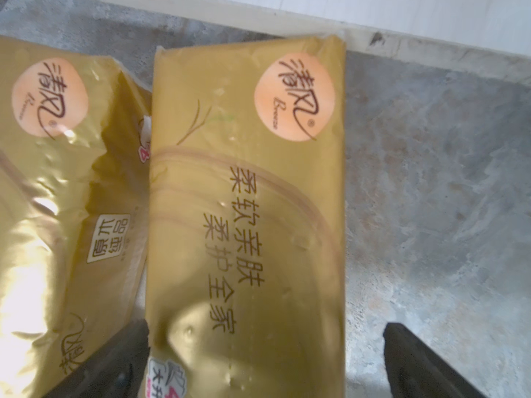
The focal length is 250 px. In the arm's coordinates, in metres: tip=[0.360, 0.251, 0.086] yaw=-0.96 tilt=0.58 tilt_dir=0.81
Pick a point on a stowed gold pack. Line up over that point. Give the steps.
Stowed gold pack: pixel (244, 289)
Where the gripper would land: (265, 332)
Offset right in the picture ~ -0.008 m
Offset up in the picture ~ 0.015 m
Picture right, in the arm's axes = (cos(yaw), sin(yaw)) = (cos(-0.96), sin(-0.96)) = (0.574, -0.819)
Picture up, in the arm's axes = (-sin(yaw), cos(yaw)) = (0.819, 0.574)
Move = offset right * picture right + offset up * picture up = -0.008 * (0.574, -0.819) + 0.015 * (0.819, 0.574) = (0.008, 0.015) m
New position = tip + move = (0.360, 0.251) + (0.008, 0.015) = (0.368, 0.266) m
Distance to move = sqrt(0.008**2 + 0.015**2) = 0.017 m
Lined up before moving (within 0.02 m)? 0.017 < 0.02, so yes
